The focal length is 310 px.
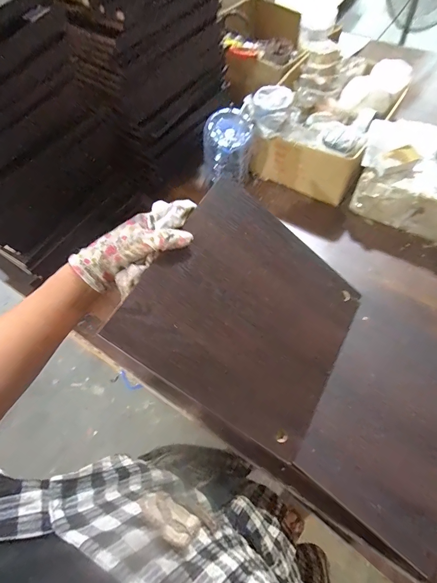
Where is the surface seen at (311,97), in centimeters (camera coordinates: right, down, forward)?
(20.7, -43.4, 70.3)

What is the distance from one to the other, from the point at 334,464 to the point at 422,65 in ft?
3.407

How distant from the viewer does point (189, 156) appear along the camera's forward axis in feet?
2.565

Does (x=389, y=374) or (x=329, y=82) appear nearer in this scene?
(x=389, y=374)

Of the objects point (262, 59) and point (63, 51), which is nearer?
point (63, 51)

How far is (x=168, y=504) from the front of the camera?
0.253 m

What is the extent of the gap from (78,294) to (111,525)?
23.2cm

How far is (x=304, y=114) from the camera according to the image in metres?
0.724

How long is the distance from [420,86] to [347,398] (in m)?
0.857

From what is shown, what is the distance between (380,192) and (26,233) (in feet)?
2.092

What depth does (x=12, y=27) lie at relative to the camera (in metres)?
0.386

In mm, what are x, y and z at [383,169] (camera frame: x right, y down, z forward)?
(297, -219, 564)

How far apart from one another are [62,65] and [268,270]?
438mm

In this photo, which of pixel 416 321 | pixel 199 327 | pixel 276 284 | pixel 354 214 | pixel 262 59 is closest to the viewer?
pixel 199 327

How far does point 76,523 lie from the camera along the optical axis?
0.214 metres

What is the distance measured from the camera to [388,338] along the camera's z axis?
573 mm

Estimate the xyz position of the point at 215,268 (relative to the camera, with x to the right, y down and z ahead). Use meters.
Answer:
(-0.004, -0.029, 0.399)

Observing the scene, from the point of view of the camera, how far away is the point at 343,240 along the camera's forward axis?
63.7 centimetres

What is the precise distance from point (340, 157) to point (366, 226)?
0.501 ft

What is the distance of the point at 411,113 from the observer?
83.1 cm

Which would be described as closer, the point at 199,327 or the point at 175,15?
the point at 199,327

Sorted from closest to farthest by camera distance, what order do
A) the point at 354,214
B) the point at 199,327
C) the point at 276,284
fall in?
the point at 199,327 < the point at 276,284 < the point at 354,214

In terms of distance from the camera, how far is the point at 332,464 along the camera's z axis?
1.789 feet
